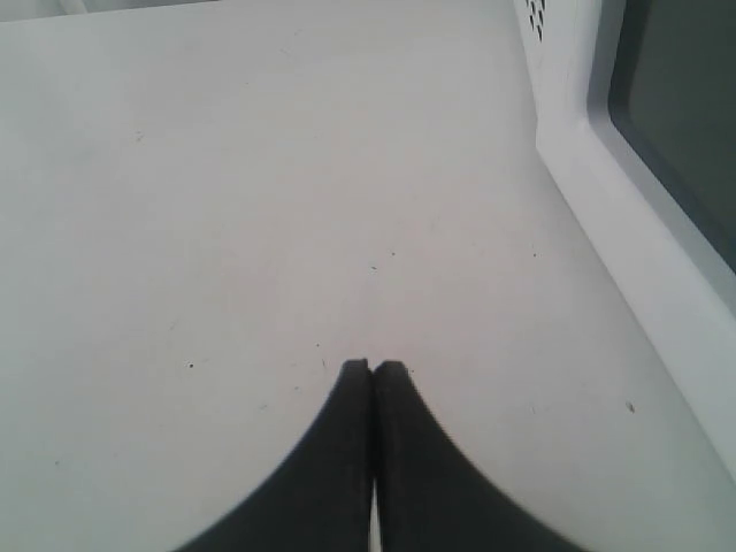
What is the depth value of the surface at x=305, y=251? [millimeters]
roughly 346 millimeters
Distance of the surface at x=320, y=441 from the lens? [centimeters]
roughly 8.4 centimeters
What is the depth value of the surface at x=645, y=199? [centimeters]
roughly 25.4 centimeters
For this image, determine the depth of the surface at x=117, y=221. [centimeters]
roughly 38.9 centimeters
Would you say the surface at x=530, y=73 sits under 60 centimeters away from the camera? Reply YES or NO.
YES
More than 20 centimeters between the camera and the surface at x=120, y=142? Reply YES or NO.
YES
